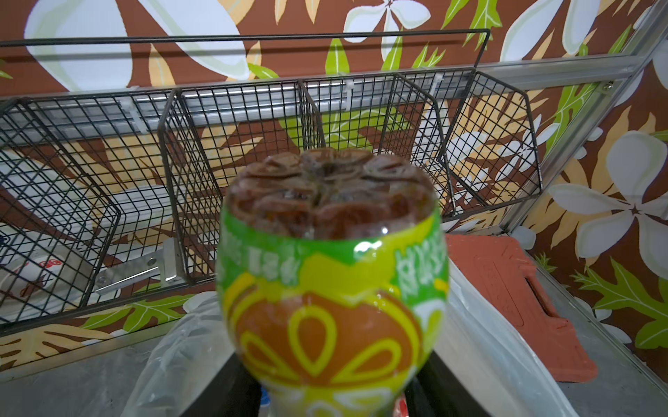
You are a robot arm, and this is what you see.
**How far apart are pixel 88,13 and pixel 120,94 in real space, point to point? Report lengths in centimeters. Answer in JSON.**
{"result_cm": 5.8}

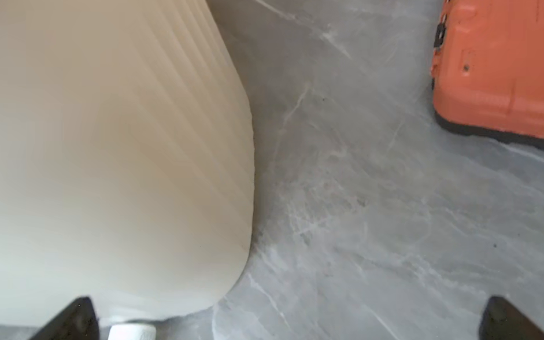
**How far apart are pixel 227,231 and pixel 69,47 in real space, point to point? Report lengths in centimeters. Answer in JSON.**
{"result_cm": 16.7}

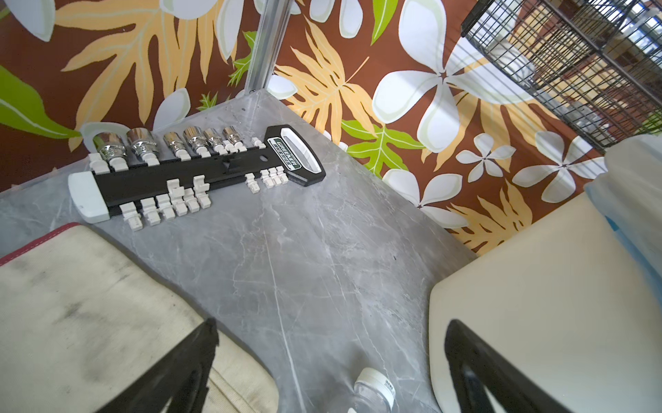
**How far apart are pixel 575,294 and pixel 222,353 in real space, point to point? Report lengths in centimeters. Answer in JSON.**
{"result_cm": 31.5}

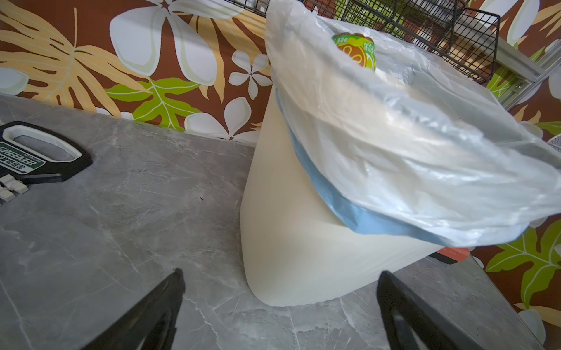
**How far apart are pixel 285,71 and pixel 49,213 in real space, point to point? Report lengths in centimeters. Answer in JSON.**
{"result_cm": 35.9}

